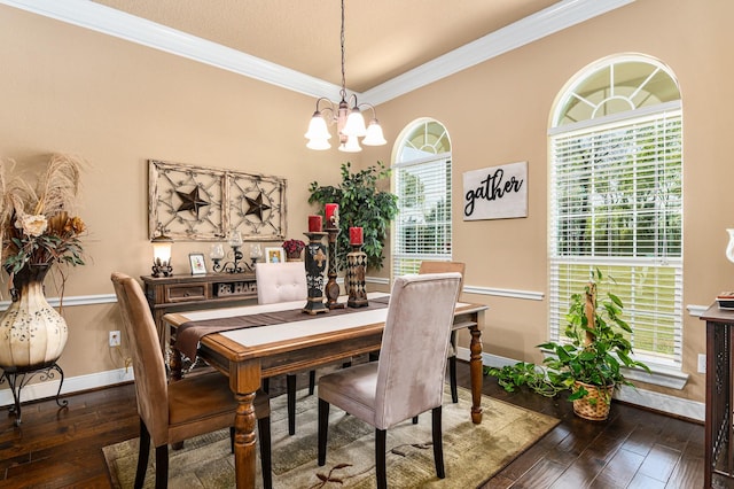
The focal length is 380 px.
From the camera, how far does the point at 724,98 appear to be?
2.40 m

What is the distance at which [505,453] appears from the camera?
2129mm

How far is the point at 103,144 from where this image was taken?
3.15m

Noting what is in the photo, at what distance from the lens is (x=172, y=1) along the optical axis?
2.96 metres

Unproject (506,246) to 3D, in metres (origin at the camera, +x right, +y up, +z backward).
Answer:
(1.26, -0.02, -3.47)

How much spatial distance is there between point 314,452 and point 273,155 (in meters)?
3.03

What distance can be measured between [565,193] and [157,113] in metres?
3.58

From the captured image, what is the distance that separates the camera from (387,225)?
14.7 feet

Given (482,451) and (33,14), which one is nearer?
(482,451)

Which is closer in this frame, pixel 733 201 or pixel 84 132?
pixel 733 201

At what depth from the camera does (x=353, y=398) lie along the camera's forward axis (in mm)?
1825

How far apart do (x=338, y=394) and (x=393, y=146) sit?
3293 millimetres

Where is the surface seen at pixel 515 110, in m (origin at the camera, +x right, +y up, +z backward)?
(1.31, 1.18, -3.40)

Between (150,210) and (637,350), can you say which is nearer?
(637,350)

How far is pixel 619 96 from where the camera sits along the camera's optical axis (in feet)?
9.43

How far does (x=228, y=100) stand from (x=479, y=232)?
279 centimetres

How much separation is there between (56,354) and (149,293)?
27.6 inches

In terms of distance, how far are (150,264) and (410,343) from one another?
269cm

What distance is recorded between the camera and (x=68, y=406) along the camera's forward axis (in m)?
2.78

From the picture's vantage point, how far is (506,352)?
11.4 feet

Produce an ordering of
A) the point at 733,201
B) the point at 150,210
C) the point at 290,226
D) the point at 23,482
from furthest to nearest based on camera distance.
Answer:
1. the point at 290,226
2. the point at 150,210
3. the point at 733,201
4. the point at 23,482

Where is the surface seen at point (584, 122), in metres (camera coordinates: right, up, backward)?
(1.70, 0.96, -3.01)

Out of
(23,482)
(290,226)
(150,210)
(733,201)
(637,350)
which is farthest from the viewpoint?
(290,226)
